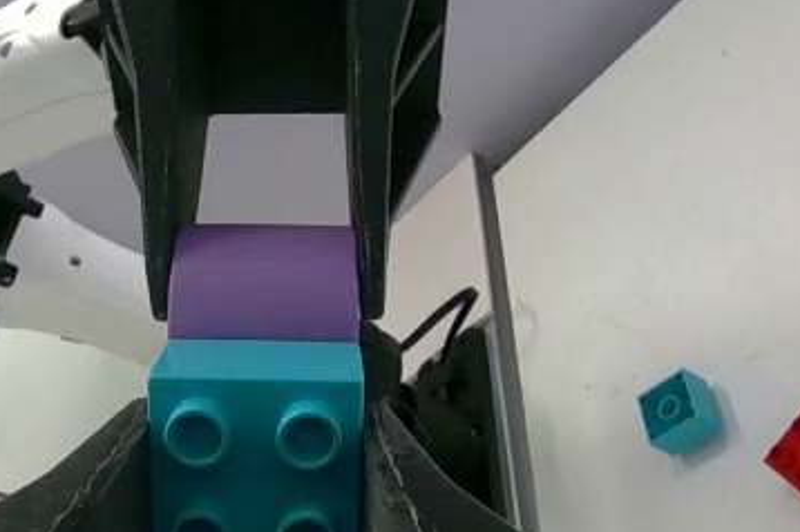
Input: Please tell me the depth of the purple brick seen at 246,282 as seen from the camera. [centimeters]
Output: 14.7 cm or so.
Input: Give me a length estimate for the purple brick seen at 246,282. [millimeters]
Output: Roughly 31 mm.
